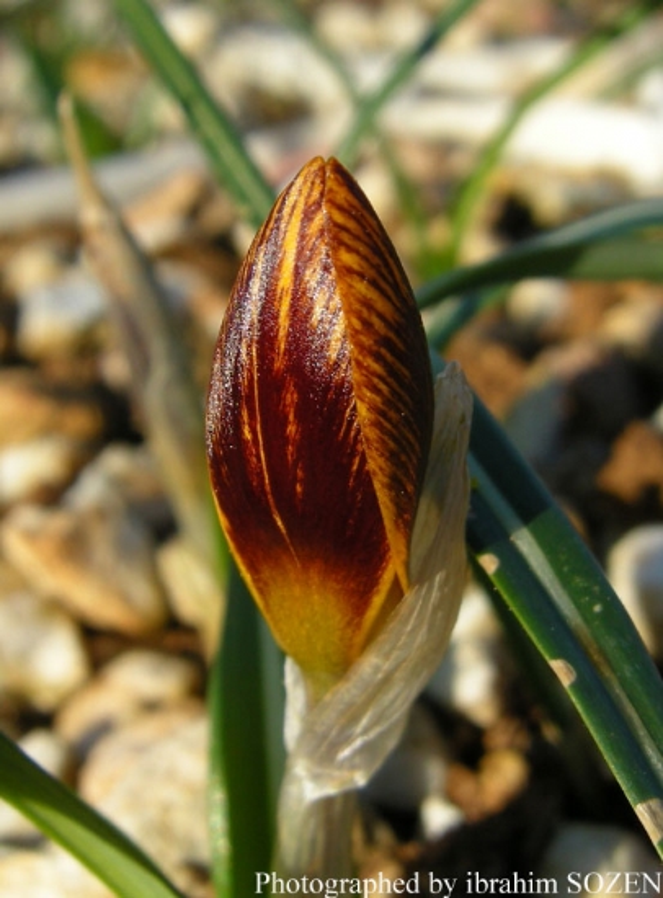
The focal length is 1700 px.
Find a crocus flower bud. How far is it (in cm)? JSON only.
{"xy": [320, 423], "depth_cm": 7.8}
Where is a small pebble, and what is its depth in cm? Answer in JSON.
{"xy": [126, 694], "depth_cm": 13.1}
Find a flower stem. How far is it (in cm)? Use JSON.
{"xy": [314, 831], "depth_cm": 9.2}
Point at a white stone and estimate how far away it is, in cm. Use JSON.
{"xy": [471, 663], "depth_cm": 12.3}
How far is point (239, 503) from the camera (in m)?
0.083
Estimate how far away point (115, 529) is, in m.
0.143
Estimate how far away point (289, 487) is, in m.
0.080
